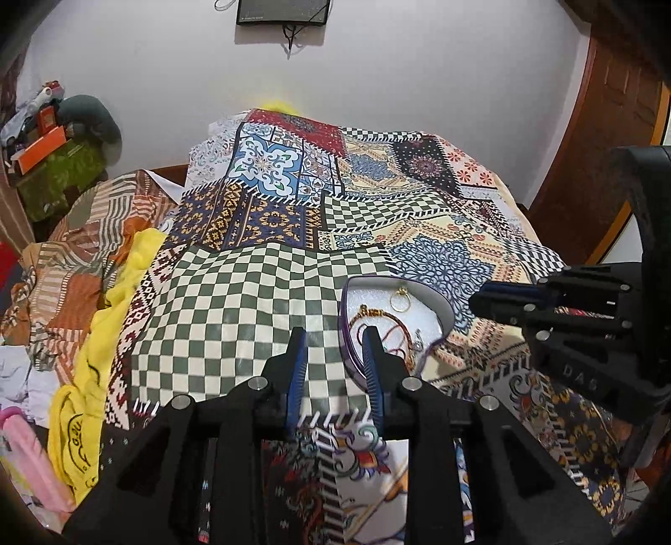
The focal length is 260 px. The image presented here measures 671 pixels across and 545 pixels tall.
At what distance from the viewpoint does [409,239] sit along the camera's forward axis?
0.30 m

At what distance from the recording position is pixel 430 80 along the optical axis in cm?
105.1

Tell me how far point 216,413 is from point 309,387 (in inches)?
5.33

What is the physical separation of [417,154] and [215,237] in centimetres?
58.0

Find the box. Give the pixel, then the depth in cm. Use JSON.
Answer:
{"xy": [443, 304], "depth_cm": 21.8}

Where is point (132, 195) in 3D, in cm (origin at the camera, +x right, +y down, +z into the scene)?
(-63.7, -23.1, 59.5)

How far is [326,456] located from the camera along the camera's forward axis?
148 millimetres

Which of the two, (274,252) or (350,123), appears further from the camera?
(350,123)

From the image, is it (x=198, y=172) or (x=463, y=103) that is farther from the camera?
(x=463, y=103)

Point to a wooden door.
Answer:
[608,126]

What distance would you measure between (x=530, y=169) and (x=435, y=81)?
3.856 feet

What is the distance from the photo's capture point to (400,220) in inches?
13.63

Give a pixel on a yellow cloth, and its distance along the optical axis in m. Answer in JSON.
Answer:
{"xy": [122, 302], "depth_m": 0.237}

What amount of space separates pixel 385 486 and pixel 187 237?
14.38 inches

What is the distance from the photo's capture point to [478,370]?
7.44 inches

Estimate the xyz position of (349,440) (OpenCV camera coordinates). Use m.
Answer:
(0.010, 0.128, 0.163)

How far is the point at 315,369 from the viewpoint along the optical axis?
0.20 m

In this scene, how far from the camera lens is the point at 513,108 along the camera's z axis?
116.1 cm

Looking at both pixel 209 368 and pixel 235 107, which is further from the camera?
pixel 235 107

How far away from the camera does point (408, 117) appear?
1.22 m
